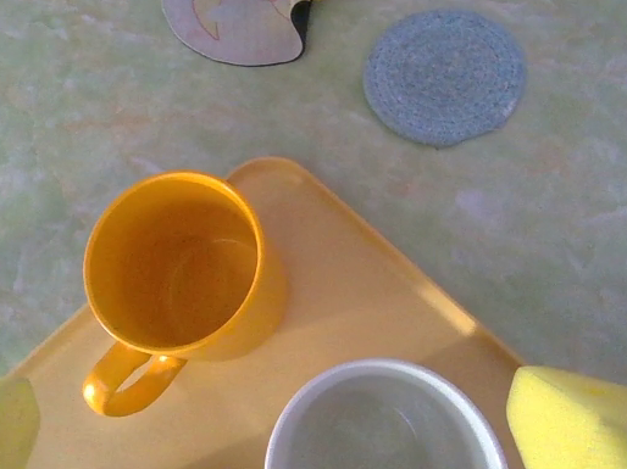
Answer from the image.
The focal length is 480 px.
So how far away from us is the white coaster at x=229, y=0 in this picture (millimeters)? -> 382
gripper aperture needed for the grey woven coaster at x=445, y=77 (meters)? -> 0.104
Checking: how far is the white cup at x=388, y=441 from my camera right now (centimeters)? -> 24.5
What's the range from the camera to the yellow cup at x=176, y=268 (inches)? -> 11.6
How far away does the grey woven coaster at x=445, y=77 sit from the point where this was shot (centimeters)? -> 32.0
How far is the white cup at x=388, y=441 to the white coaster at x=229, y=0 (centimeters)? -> 33.3
